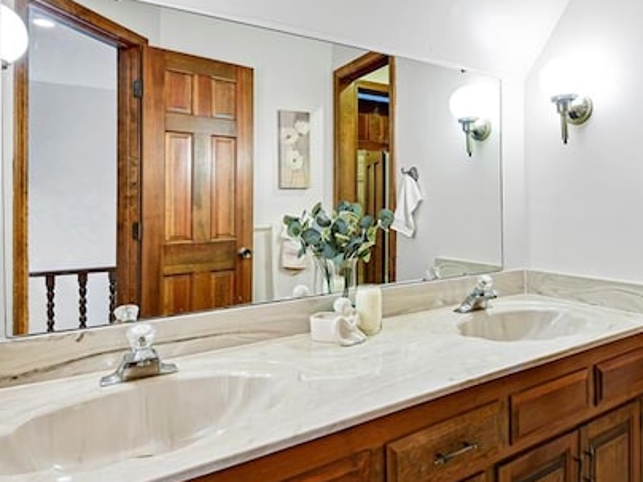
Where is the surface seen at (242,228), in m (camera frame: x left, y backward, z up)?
(0.23, -1.60, 0.04)

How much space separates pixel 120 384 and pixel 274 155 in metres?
0.77

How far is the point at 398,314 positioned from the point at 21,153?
48.4 inches

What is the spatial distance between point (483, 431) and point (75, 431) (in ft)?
2.98

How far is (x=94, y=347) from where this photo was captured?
136 centimetres

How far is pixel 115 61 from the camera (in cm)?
143

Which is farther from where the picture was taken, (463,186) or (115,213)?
(463,186)

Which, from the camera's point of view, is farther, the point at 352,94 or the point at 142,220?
the point at 352,94

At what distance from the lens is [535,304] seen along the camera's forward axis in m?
1.93

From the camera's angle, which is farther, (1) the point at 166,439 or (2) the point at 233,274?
(2) the point at 233,274

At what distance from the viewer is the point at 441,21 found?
1.79 m

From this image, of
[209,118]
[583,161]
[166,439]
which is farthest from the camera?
[583,161]

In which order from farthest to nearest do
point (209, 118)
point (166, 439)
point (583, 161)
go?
point (583, 161)
point (209, 118)
point (166, 439)

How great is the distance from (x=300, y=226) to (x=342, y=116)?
426 mm

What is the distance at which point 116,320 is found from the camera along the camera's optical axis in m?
1.41

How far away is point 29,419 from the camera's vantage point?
1108 millimetres

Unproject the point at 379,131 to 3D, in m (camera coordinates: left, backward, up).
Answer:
(-0.22, -1.86, 0.41)

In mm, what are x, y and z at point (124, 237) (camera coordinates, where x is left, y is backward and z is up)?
(515, -1443, 14)

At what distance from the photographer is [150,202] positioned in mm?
1460

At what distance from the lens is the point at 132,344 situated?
4.23 feet

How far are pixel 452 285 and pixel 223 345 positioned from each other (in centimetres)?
93

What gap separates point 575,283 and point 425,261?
24.4 inches

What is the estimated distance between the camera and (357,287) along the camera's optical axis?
1773 millimetres
